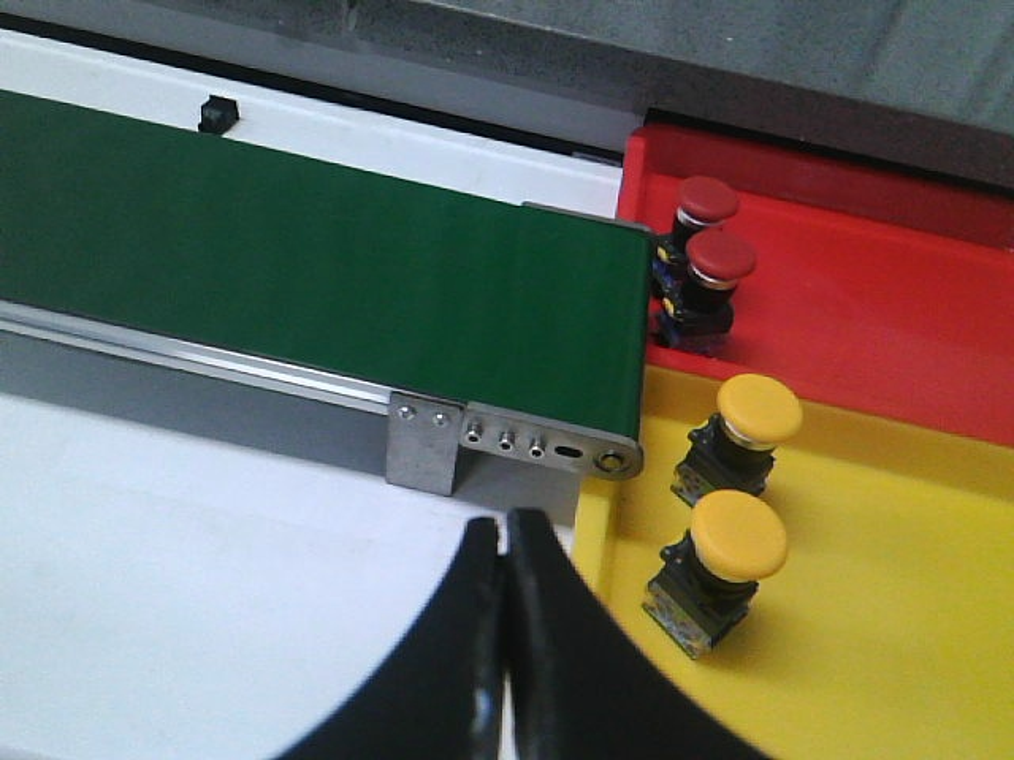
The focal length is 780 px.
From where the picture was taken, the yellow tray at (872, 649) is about 14 inches away.
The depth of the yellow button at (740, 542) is 12 inches.
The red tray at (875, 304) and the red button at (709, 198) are 6 inches apart.
